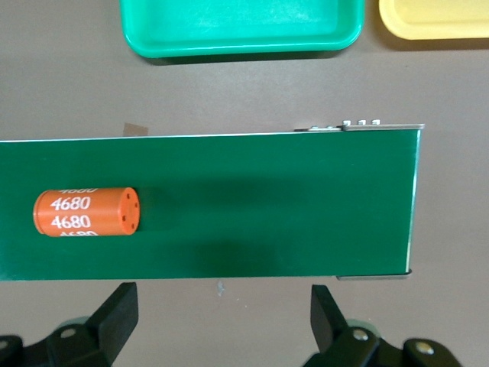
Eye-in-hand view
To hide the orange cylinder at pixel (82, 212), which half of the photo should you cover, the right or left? Left
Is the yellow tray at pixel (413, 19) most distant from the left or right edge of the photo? Left
